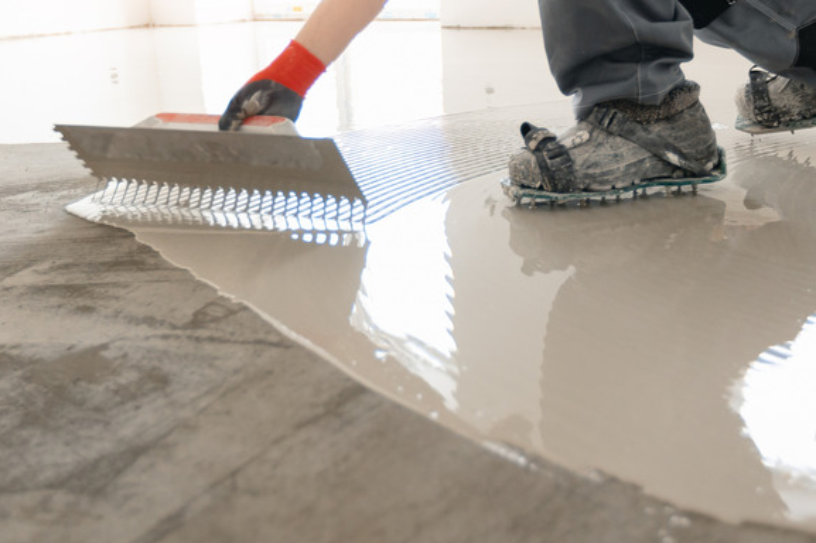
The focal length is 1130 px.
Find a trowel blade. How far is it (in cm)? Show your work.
Location: (214, 159)
Edge pixels: (55, 127), (350, 173)
Size in pixels = sqrt((350 - 55)^2 + (173 - 127)^2) = 299 px
True size ≈ 51.0 cm
Distance = focal length * true size / size in pixels = 1130 * 51.0 / 299 = 192.7 cm
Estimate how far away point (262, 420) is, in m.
1.286
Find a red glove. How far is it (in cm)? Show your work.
Location: (276, 88)
Edge pixels: (219, 127), (317, 58)
Size in pixels = sqrt((317 - 219)^2 + (127 - 58)^2) = 120 px
True size ≈ 20.7 cm
Distance = focal length * true size / size in pixels = 1130 * 20.7 / 120 = 194.9 cm
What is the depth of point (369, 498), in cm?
117.1
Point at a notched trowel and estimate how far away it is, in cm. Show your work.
Location: (217, 176)
Edge pixels: (78, 156), (361, 193)
Size in pixels = sqrt((361 - 78)^2 + (193 - 156)^2) = 285 px
True size ≈ 49.1 cm
Distance = focal length * true size / size in pixels = 1130 * 49.1 / 285 = 194.7 cm
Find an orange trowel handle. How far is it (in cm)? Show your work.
Location: (215, 118)
Edge pixels: (157, 118), (289, 120)
Size in pixels = sqrt((289 - 157)^2 + (120 - 118)^2) = 132 px
True size ≈ 23.1 cm
Distance = focal length * true size / size in pixels = 1130 * 23.1 / 132 = 197.8 cm
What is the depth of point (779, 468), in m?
1.186
